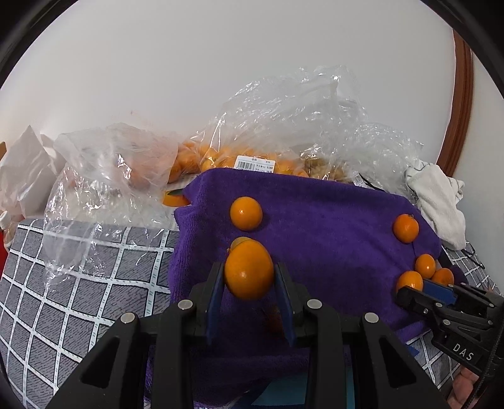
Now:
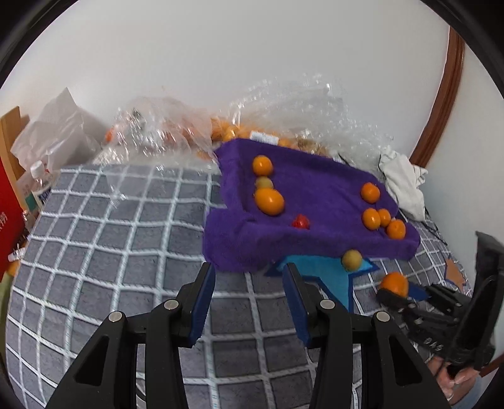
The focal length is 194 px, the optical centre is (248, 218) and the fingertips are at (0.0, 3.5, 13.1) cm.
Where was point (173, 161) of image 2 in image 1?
[122, 214]
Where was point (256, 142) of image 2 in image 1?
[241, 172]
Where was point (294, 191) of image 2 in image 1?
[297, 246]
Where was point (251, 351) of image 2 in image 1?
out of view
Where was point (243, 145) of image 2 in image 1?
[219, 179]
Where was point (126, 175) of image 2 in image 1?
[67, 236]
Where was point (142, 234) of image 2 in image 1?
[73, 328]
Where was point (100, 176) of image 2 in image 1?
[45, 236]
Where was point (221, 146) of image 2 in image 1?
[190, 184]
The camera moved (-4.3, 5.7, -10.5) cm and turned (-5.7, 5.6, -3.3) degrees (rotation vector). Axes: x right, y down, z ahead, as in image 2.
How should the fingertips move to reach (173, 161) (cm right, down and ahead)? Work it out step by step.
Match in image 1: (122, 214)
Lens distortion: too large to triangulate
Depth ~ 26.6 cm
Right of the camera ~ -11.2 cm
Down from the camera ~ -8.5 cm
From the fingertips = (right, down, depth) - fingertips = (-11.2, -8.5, 26.6) - (0.0, 3.5, 13.1) = (-11.2, -12.0, 13.5) cm
Is that point where the fingertips would close? no
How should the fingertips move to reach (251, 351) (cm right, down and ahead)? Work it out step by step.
Match in image 1: out of view, so can't triangulate
Depth ~ 13.2 cm
Right of the camera ~ 0.2 cm
Down from the camera ~ 11.0 cm
From the fingertips = (right, down, depth) - fingertips = (0.2, 11.0, 13.2) - (0.0, 3.5, 13.1) = (0.2, 7.5, 0.1) cm
Is that point where the fingertips would close? no
